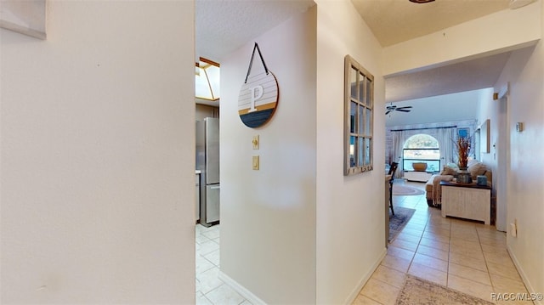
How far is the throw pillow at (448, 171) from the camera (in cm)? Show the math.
Edge pixels: (442, 169), (456, 172)
Real span ≈ 33.9 cm
Span in the image = √((456 − 442)² + (172 − 169)²) = 14 px
Focal length ≈ 220 px
Depth = focal length × real span / span in the image = 220 × 33.9 / 14 = 532.7 cm
